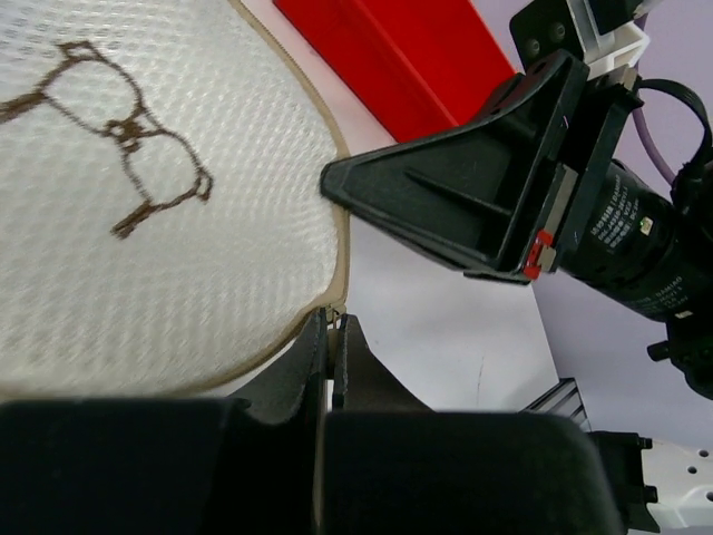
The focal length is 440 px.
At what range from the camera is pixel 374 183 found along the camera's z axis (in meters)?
0.178

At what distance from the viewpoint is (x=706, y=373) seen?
0.226 meters

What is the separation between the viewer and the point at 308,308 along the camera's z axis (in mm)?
146

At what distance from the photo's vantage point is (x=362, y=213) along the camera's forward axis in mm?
179

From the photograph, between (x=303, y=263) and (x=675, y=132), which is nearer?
(x=303, y=263)

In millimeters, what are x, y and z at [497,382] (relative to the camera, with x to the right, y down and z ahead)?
(181, 142, 551)

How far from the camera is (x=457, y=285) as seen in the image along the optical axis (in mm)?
543

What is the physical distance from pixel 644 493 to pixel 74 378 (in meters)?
0.442

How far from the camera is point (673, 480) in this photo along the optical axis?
366 mm

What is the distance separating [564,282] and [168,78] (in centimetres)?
72.2

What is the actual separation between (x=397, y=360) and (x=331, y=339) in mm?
317

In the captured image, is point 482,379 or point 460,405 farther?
point 482,379

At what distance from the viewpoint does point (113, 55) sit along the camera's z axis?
128 millimetres

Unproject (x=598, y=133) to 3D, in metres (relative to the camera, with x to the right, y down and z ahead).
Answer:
(0.101, -0.057, 0.179)

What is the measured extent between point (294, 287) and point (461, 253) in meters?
0.073

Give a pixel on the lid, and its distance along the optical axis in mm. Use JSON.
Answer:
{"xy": [145, 212], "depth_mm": 121}

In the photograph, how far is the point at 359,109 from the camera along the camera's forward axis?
49.1 centimetres

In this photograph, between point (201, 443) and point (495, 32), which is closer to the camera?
point (201, 443)
